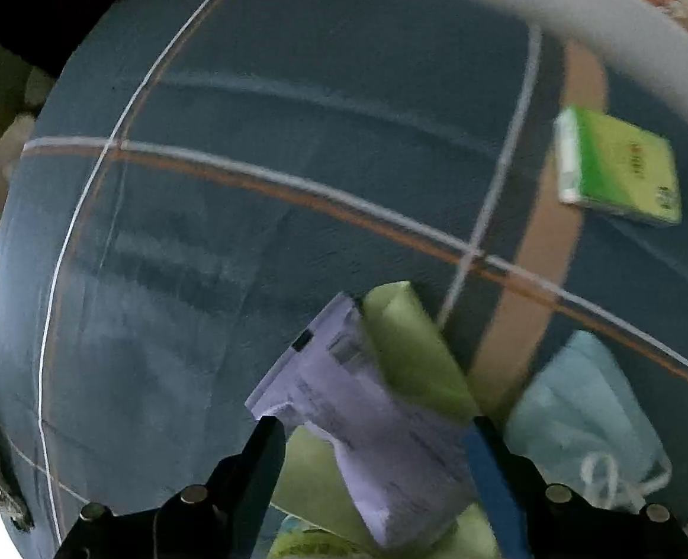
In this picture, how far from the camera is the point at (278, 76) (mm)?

The point at (278, 76) sits about 160 mm away.

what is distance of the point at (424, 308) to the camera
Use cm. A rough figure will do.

Approximately 14 cm.

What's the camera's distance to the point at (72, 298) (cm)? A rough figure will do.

I'd estimate 16 cm.

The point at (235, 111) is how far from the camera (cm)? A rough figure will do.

That's 16 cm.

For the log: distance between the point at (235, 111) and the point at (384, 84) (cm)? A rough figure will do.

Roughly 7 cm in a straight line.

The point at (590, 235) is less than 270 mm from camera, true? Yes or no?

Yes.

